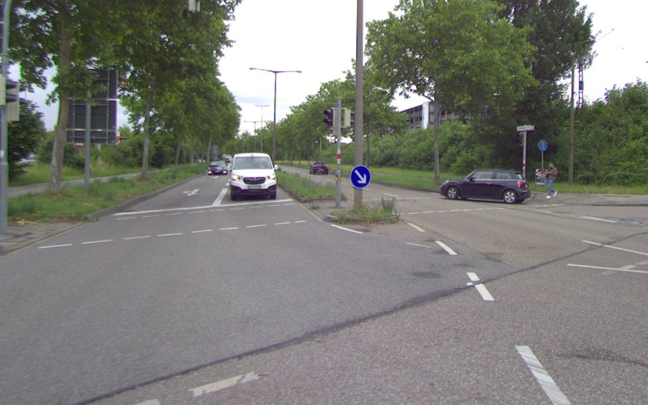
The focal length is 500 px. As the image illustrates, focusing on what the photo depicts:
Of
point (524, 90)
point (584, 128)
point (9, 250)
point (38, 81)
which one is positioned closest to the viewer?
point (9, 250)

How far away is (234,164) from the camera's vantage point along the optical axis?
799 inches

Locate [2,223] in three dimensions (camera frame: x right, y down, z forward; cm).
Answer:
(-653, 39, 1041)

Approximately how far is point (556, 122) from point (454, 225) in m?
29.3

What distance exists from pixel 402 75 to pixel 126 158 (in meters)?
36.4

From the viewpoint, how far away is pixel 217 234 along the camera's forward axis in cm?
1061

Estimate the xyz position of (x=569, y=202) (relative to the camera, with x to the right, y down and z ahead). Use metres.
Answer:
(11.04, 0.00, 22.30)

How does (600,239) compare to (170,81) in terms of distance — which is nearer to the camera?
(600,239)

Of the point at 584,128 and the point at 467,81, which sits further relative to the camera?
the point at 584,128

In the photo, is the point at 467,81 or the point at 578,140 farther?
the point at 578,140

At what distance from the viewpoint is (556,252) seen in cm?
882

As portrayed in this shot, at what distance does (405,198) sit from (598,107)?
84.8ft

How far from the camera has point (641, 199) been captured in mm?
22252

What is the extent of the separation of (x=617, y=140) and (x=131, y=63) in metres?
31.3

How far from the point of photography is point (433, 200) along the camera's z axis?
20.9 m

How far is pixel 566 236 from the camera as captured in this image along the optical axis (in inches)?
431

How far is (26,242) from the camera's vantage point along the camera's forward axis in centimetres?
967

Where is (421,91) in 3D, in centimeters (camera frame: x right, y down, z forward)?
(637, -694, 3192)

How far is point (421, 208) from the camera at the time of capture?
17220 mm

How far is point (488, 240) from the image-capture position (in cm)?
1015

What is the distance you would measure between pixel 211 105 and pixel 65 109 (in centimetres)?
3191

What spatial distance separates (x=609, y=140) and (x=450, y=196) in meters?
18.2

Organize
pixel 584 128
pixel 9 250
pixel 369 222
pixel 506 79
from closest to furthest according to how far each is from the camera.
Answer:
pixel 9 250, pixel 369 222, pixel 506 79, pixel 584 128
